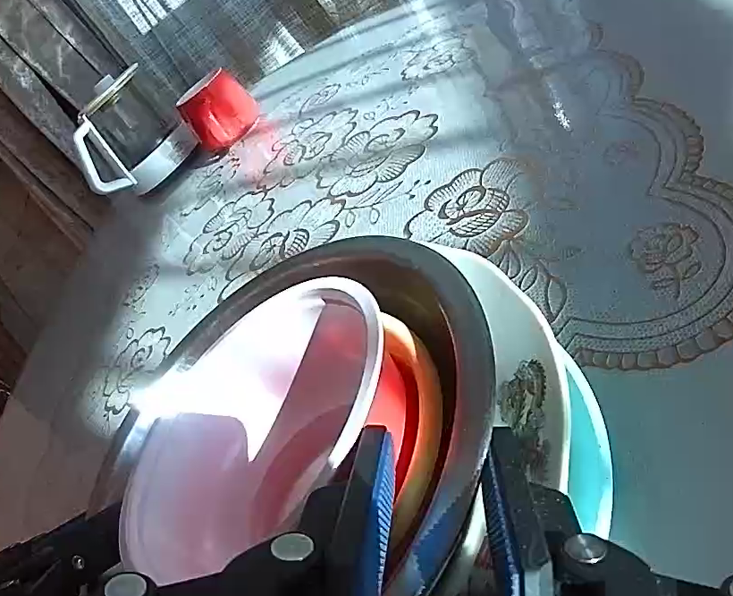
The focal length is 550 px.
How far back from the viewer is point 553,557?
74 mm

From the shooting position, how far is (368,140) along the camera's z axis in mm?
459

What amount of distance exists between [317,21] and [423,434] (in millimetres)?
1133

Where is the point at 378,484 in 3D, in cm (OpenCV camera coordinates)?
(0.2, 3.5, 10.0)

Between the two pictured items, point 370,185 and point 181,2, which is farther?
point 181,2

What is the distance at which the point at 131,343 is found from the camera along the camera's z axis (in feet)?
1.538

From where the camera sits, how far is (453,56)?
487mm

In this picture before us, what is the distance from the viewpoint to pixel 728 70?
0.264 m

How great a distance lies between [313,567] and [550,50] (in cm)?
43.1

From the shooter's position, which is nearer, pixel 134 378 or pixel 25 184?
pixel 134 378

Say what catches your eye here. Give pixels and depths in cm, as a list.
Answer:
- white plate [527,386]: 14.9 cm
- steel bowl [467,332]: 13.6 cm

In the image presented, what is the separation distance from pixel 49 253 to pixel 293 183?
1436 mm

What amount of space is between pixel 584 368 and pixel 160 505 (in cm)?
16.8

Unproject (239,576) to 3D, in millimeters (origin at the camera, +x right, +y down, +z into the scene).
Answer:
(-20, 41, 73)

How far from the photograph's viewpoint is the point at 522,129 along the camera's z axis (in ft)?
1.115

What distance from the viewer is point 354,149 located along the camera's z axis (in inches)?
18.20

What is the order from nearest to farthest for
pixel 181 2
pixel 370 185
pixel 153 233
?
pixel 370 185 → pixel 153 233 → pixel 181 2

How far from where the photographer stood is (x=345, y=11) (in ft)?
3.384
